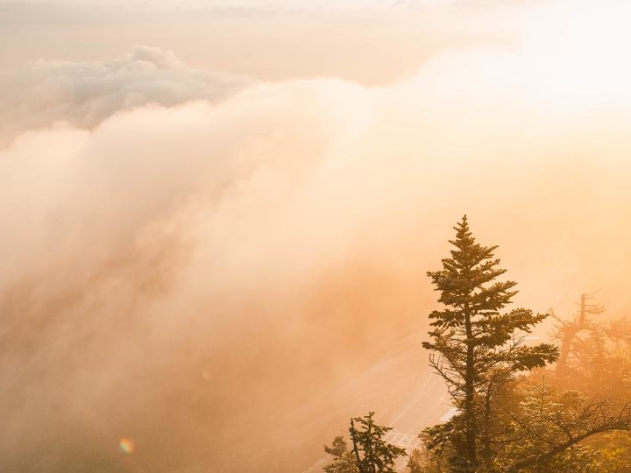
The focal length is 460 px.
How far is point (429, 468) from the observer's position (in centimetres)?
2855

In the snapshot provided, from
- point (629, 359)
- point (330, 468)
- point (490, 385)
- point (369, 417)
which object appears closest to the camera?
point (490, 385)

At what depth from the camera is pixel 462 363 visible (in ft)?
63.5

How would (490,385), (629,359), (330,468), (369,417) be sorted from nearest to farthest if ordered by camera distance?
1. (490,385)
2. (369,417)
3. (330,468)
4. (629,359)

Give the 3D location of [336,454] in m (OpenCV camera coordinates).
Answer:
(1.43, 13.35, 28.19)

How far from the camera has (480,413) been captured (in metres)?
19.0

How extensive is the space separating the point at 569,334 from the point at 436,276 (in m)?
30.0

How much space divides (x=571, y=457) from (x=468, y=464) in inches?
166

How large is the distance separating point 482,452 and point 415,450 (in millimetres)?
24905

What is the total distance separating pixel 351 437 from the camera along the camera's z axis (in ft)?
69.9

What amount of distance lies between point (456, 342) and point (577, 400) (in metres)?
16.4

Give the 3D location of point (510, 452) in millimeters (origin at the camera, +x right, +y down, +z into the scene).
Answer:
(8191, 8994, 18457)

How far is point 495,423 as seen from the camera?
19.4 metres

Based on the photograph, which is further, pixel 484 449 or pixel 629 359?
pixel 629 359

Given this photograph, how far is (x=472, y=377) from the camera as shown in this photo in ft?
60.2

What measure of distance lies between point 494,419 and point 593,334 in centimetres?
2209

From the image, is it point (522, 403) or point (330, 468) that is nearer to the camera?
point (522, 403)

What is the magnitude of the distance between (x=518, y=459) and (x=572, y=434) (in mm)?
2629

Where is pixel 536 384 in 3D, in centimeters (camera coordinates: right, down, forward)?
(1635, 1090, 3234)

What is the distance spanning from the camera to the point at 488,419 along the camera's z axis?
1913 cm

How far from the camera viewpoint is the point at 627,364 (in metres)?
35.5

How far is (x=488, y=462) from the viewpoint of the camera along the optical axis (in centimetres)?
1838

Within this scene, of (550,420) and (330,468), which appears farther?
(330,468)
